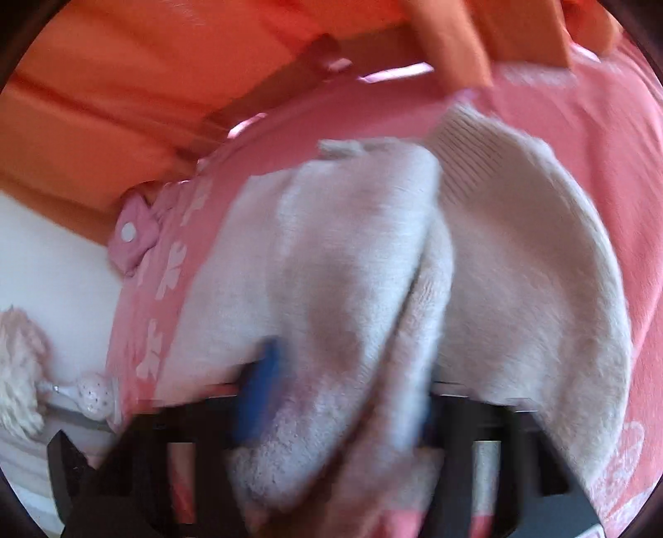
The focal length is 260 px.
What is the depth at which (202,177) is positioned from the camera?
0.442 meters

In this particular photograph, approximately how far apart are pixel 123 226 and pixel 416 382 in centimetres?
67.5

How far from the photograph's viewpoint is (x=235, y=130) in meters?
0.404

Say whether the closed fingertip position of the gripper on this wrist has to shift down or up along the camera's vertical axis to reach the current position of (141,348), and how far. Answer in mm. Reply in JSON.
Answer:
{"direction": "down", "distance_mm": 107}

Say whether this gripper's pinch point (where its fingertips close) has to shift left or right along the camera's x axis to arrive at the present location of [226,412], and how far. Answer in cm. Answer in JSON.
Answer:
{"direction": "left", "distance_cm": 3.8}

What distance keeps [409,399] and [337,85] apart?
399mm

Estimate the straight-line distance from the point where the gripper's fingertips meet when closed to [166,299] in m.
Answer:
0.367

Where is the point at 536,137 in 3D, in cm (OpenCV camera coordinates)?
(16.4, -11.3, 13.8)

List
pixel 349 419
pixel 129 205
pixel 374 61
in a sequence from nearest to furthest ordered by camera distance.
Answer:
pixel 349 419 → pixel 374 61 → pixel 129 205

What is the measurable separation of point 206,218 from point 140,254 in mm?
284

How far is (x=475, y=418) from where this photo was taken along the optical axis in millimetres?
62

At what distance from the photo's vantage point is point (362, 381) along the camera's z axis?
8.9 centimetres

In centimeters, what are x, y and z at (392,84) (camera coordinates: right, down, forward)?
(6.8, -23.6, 24.7)

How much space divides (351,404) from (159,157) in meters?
0.548

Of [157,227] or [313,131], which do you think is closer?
[313,131]

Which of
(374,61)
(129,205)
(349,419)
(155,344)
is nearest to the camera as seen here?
(349,419)

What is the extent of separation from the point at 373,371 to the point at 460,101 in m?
0.253

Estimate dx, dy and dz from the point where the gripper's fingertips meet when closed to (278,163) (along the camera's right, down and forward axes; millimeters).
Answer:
(-77, -181, 174)

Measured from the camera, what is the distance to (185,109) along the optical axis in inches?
12.25

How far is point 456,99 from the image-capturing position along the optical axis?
0.191 metres

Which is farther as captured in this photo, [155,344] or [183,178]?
[183,178]

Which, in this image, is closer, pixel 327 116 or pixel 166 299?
pixel 327 116

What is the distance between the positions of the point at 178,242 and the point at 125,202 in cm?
24.8

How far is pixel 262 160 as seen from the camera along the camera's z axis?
1.077 feet

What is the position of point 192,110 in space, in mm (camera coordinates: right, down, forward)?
(-249, -284, 320)

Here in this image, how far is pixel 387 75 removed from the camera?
255 millimetres

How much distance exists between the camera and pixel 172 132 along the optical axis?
34.0 cm
